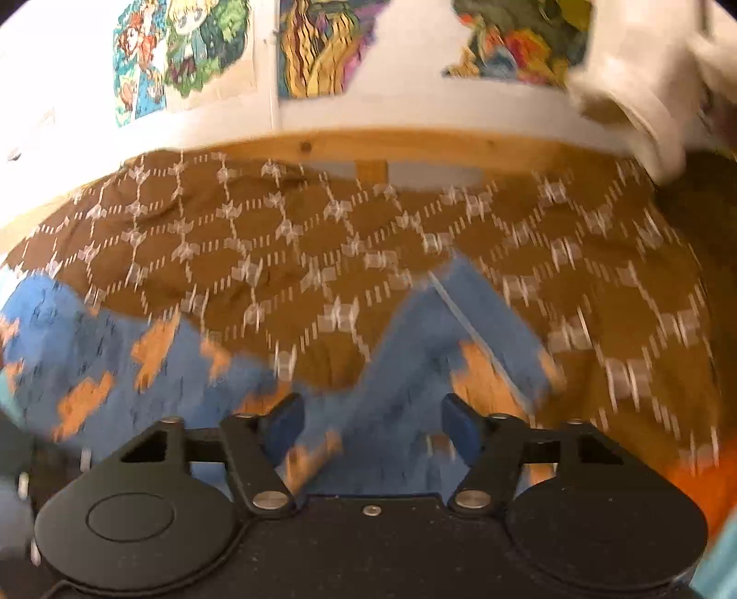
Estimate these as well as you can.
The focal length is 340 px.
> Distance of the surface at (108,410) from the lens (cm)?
It's 24.8 cm away.
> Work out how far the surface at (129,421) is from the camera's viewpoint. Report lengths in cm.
Approximately 24.0 cm.
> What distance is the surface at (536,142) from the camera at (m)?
Somewhere near 0.385 m.
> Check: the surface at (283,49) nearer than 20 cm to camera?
no
